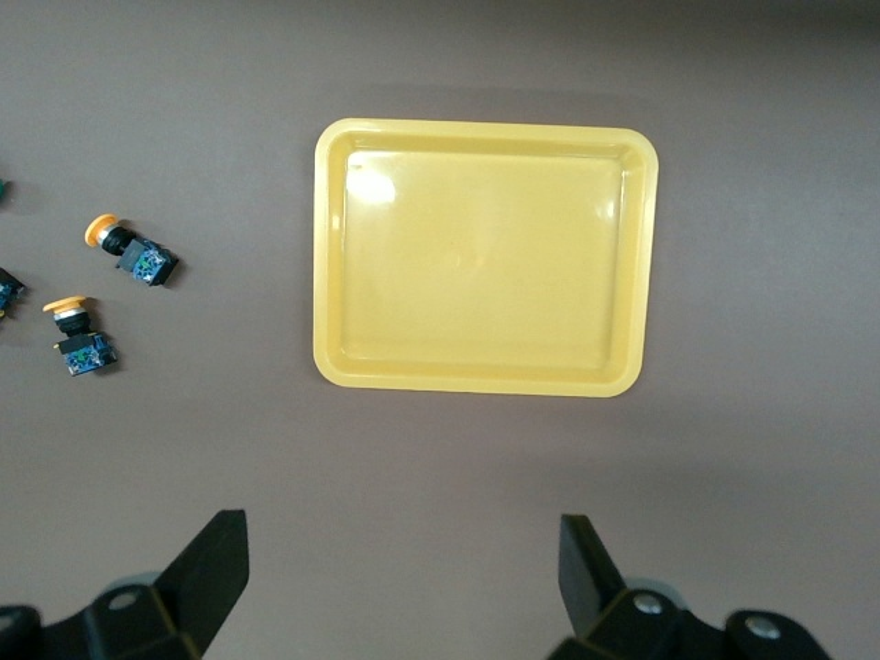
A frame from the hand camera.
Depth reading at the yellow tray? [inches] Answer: 21.9in
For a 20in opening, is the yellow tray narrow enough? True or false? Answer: true
